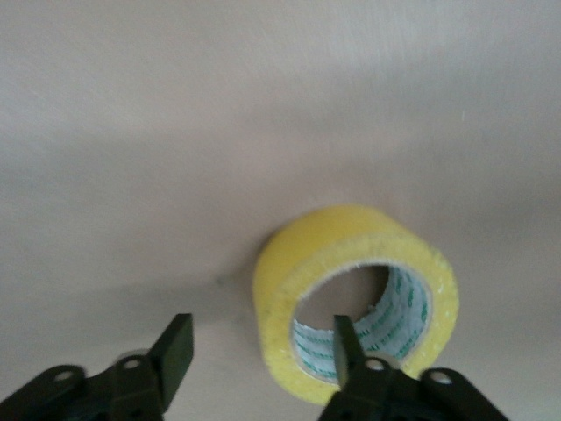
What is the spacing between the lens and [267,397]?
242mm

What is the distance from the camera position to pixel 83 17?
154 mm

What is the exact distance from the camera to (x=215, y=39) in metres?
0.17

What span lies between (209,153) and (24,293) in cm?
13.2

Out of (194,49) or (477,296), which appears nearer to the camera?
(194,49)

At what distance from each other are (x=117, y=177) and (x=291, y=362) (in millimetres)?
134

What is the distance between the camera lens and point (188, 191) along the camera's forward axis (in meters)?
0.19

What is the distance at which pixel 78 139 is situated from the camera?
0.17 metres

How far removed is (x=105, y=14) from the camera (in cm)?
15.5

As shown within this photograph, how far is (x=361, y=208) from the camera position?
0.664 ft

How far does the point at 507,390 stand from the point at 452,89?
0.25 meters

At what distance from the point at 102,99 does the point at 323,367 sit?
0.19 m

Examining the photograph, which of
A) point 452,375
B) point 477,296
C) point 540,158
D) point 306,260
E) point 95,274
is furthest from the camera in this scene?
point 477,296

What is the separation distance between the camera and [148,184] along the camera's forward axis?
0.18 meters

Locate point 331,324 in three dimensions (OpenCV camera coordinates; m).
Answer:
(0.033, 0.075, 0.232)

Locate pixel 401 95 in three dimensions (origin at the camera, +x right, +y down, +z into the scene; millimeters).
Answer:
(66, -67, 190)

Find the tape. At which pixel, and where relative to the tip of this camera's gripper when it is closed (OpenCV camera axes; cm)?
[351, 237], offset (4.3, -5.1, 0.1)

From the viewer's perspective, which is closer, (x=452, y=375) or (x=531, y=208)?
(x=452, y=375)
